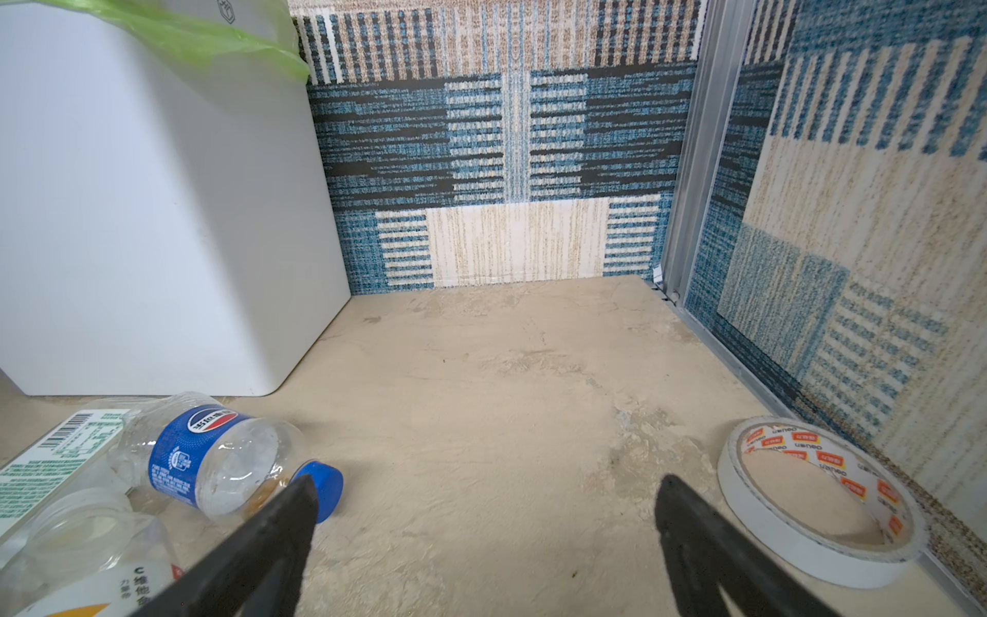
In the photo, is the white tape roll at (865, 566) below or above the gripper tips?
Below.
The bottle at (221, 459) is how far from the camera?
21.6 cm.
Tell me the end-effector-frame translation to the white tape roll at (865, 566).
Right 19.2 cm, down 10.2 cm and forward 3.7 cm.
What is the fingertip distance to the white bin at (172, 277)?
31.6 cm.
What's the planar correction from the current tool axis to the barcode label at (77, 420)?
Left 30.5 cm and down 10.2 cm.
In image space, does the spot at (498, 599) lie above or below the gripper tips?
Below.
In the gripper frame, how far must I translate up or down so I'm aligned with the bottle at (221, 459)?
Down 9.1 cm.
